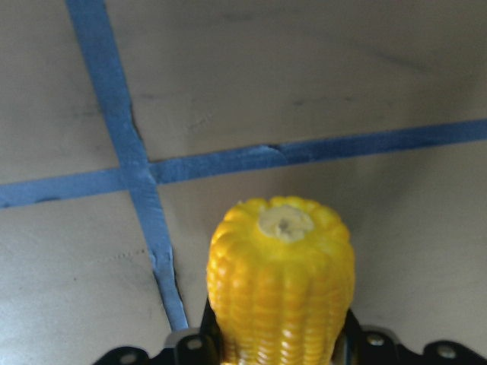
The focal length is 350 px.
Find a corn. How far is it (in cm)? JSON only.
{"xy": [281, 277], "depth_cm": 9.8}
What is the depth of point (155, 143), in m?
0.122
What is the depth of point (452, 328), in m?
0.230
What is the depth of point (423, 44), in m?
0.116
